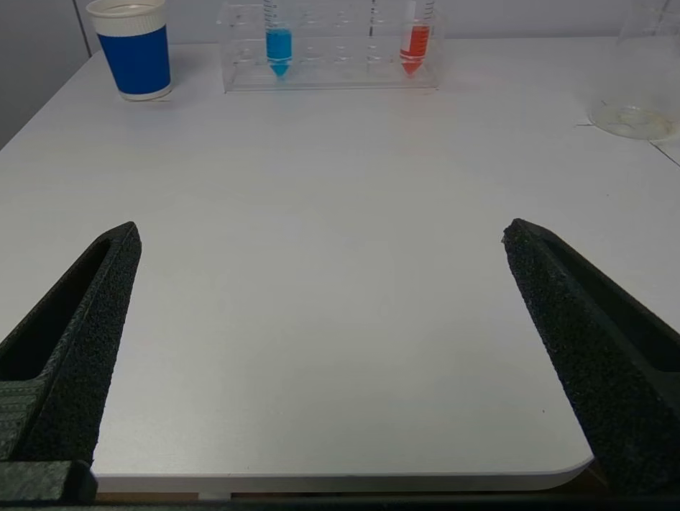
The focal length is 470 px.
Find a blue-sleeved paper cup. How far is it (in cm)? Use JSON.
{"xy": [128, 15], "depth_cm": 43.9}
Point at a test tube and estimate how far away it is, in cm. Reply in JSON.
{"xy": [278, 33], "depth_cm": 50.1}
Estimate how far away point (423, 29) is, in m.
0.494
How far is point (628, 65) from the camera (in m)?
0.513
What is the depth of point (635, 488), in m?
0.072
